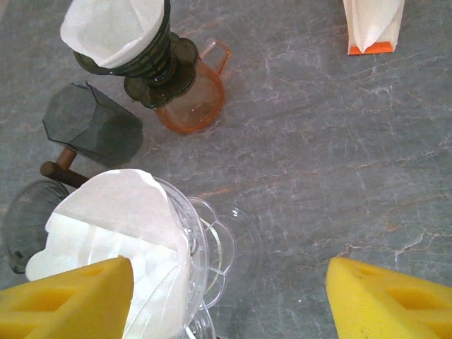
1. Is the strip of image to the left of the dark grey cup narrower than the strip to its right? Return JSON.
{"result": "yes"}
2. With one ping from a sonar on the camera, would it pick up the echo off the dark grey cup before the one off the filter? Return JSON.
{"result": "no"}
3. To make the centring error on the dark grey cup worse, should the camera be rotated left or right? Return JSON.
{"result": "right"}
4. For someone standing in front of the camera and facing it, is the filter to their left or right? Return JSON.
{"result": "right"}
